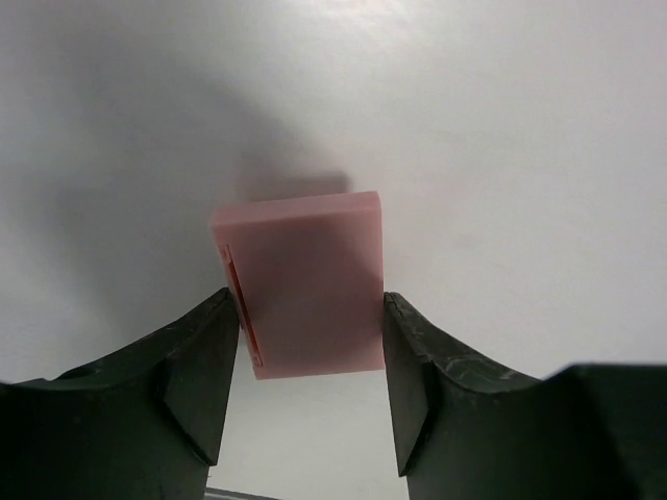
Looking at this photo, would you say the surface at 65,360 is nearer to the camera than the surface at 320,75? Answer in JSON. -> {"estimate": false}
Looking at this photo, would you say the surface at 337,148 is nearer to the camera than the surface at 385,283? Answer in JSON. -> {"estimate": true}
distance from camera to the surface at 154,145? (Unit: mm) Answer in JSON. -> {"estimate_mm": 123}
